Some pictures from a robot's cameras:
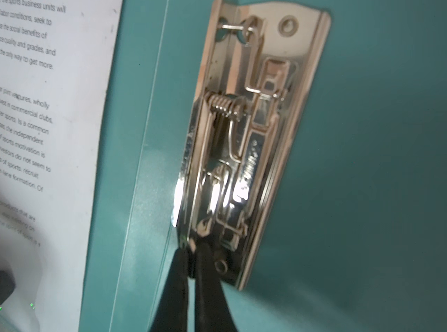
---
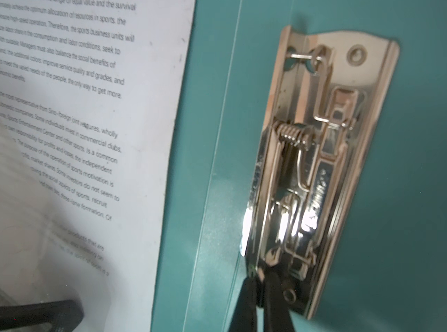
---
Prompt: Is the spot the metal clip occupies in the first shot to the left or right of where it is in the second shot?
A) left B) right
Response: A

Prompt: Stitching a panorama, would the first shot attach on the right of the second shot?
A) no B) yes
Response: B

